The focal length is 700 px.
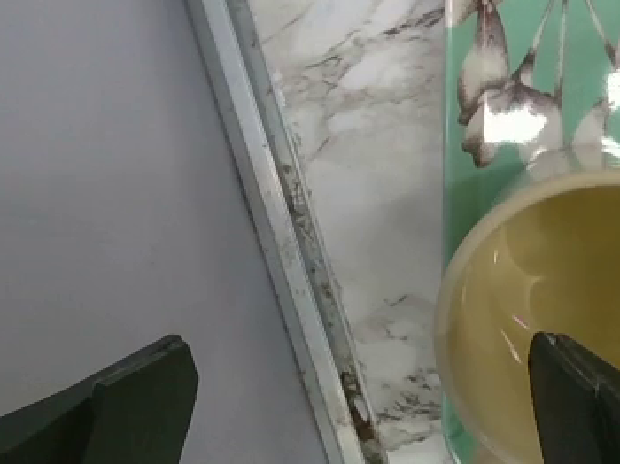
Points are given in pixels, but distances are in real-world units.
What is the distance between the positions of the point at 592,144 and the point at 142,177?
153 mm

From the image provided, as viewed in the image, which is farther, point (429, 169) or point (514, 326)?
point (429, 169)

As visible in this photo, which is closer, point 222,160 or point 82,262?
point 82,262

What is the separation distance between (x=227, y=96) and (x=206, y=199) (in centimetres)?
4.8

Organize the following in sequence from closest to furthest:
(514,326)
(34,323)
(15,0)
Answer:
(34,323), (15,0), (514,326)

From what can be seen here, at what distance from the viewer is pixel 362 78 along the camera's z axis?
261 mm

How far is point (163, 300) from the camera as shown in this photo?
23.4 centimetres

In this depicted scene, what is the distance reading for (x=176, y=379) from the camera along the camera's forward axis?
138mm

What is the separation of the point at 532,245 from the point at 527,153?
3.3 centimetres

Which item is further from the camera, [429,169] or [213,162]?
[213,162]

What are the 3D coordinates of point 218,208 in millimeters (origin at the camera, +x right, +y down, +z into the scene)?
(-35, -9, 280)

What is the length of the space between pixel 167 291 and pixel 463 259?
4.48 inches

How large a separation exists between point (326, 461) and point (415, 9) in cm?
19.7

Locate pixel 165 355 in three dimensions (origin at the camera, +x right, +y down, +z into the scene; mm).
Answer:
(-27, 23, 133)

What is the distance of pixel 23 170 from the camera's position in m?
0.190

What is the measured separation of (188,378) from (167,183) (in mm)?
118

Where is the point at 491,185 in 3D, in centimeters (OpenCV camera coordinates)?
(6.6, -1.7, 24.7)

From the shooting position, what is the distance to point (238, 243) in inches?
11.29

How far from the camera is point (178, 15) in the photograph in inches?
11.18

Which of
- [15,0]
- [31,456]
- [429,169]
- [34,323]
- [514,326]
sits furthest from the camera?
[429,169]

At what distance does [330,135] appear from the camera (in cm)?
26.9

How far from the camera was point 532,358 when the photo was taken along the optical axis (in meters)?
0.140

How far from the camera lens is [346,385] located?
0.299 m
